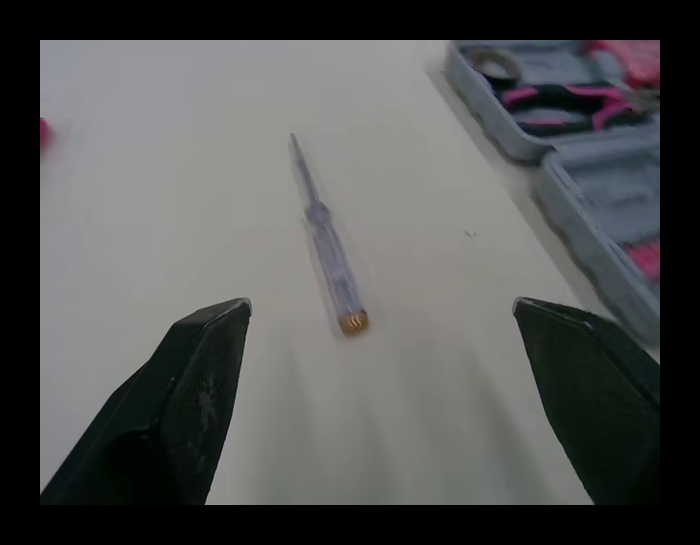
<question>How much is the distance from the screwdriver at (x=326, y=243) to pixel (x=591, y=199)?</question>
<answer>0.156 meters</answer>
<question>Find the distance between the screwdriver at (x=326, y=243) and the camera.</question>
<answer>0.193 meters</answer>
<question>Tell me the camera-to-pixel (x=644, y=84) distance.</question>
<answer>0.287 meters</answer>
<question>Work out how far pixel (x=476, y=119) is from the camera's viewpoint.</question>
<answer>0.258 meters</answer>
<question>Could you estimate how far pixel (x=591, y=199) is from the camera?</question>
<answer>0.217 meters</answer>
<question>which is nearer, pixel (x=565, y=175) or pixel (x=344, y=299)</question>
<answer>Pixel (x=344, y=299)</answer>
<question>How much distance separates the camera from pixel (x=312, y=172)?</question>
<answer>0.217 meters</answer>
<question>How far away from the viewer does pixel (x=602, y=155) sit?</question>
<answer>0.228 meters</answer>
